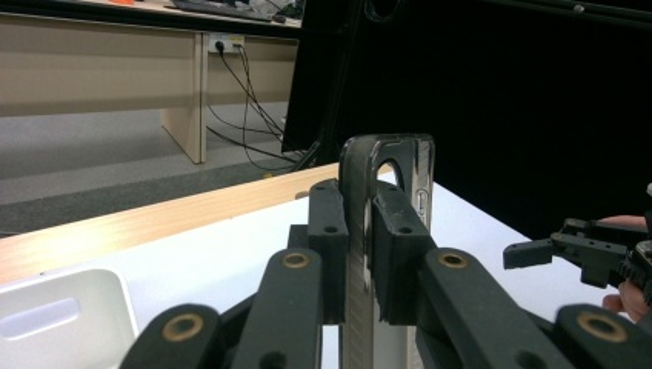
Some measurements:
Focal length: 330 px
The real-world distance between pixel <585, 19> and pixel <332, 260> is approximately 113 cm.
Measured from the camera, the closer of pixel <635, 242> and pixel <585, 19> is pixel <635, 242>.
Between pixel <217, 53> and pixel <285, 59>, the object deeper in the scene is pixel <285, 59>.
The camera sees pixel <153, 196> at a depth of 152 cm.
